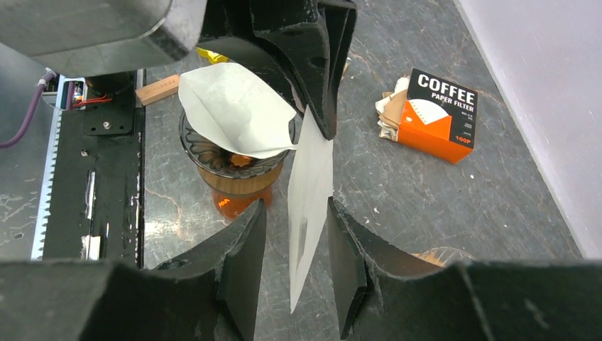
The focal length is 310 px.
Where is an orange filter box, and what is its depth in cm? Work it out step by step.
Pixel: (435, 131)
Edge pixels: (404, 104), (475, 131)
Apparent span = sqrt((475 - 404)^2 + (131 - 104)^2) = 76 px
Real span: about 13.0 cm
Distance = focal length * real span / apparent span = 310 * 13.0 / 76 = 53.0 cm
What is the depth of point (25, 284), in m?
0.032
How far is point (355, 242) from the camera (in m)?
0.090
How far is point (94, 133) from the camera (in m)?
0.464
